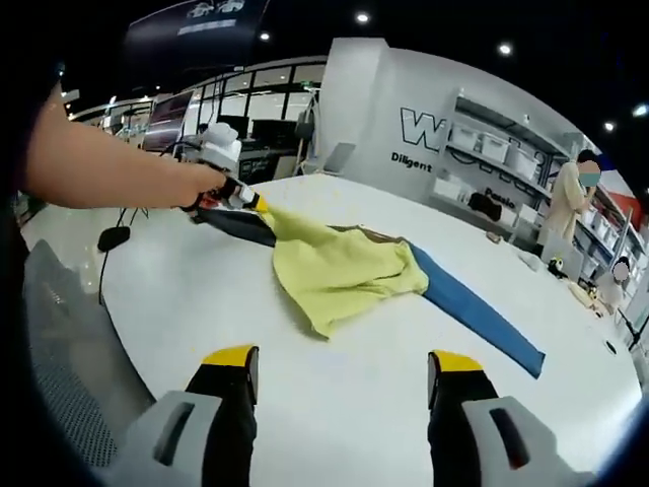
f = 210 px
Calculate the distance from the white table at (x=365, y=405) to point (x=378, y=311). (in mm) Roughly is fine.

151

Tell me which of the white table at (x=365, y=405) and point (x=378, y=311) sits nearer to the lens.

white table at (x=365, y=405)

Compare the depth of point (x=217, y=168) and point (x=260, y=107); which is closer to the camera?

point (x=217, y=168)

